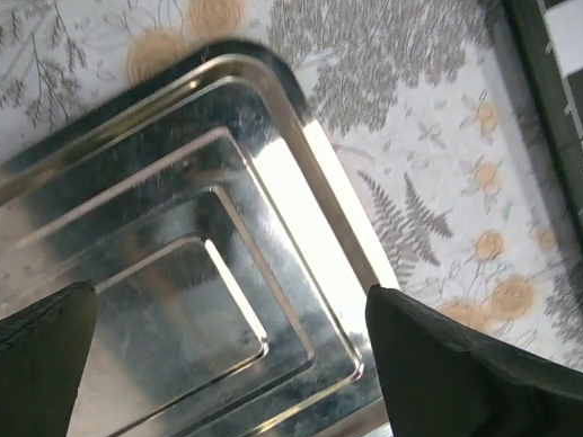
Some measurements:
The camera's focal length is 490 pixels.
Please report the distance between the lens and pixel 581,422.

around 0.062 meters

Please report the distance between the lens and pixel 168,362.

around 0.286 meters

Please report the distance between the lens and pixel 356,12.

around 0.277 meters

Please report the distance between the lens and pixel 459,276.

around 0.312 meters

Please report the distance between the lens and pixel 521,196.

around 0.311 meters

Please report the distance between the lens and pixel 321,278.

around 0.295 meters

